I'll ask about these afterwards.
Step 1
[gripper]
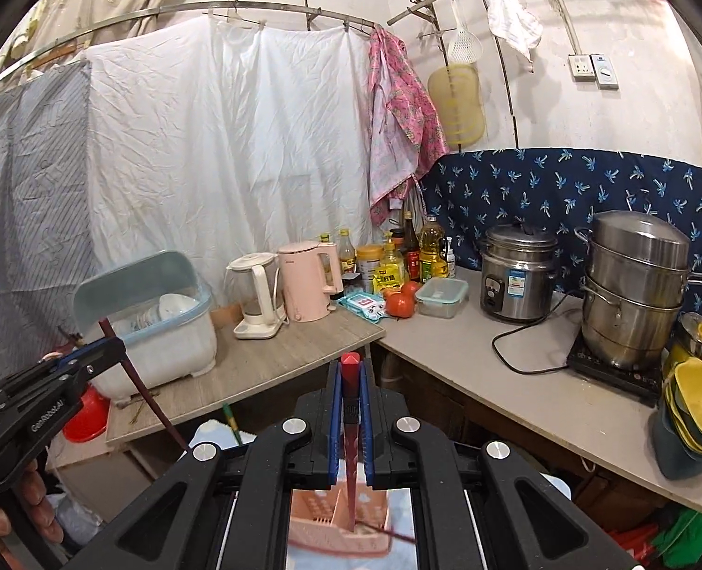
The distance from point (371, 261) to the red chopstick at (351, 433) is 94.2 cm.
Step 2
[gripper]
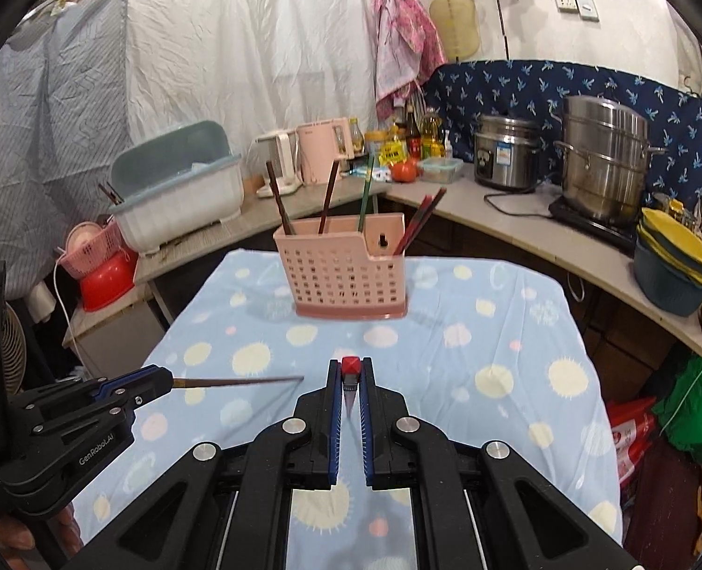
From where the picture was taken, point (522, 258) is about 62.7 cm away.
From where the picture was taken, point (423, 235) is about 101.4 cm away.
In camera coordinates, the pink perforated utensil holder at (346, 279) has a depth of 42.0 cm.
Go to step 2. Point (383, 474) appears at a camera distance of 6.1 cm.
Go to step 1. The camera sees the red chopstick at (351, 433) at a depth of 11.1 cm.
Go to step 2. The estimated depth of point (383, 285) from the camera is 42.0 cm.
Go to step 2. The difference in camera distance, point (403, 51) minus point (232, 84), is 23.5 cm.
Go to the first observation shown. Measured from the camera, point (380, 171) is 112.8 cm away.
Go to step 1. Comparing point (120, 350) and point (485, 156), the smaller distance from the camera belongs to point (120, 350).
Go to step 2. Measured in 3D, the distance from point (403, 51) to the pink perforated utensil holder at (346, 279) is 126.5 cm.
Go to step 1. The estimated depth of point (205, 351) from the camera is 64.6 cm.
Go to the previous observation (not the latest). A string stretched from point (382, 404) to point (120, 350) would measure 18.5 cm.
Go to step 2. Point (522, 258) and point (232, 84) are 107.2 cm apart.
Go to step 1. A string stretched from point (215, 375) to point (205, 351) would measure 6.9 cm.
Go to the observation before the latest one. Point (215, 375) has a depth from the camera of 66.1 cm.
